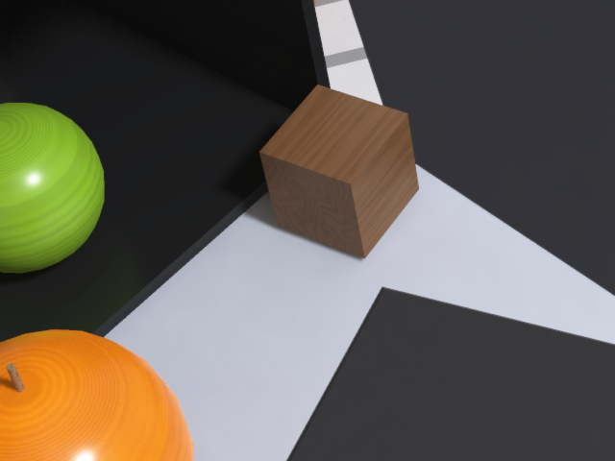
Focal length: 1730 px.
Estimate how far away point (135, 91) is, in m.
0.68
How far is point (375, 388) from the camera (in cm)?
25.1
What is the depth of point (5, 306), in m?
0.61
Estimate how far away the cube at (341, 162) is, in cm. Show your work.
Real size ≈ 5.3 cm
Edges: (313, 238), (365, 100)
Size in the image = √((365 - 313)² + (238 - 100)²) = 147 px
Depth = focal length × real size / size in the image = 1730 × 5.3 / 147 = 62.4 cm
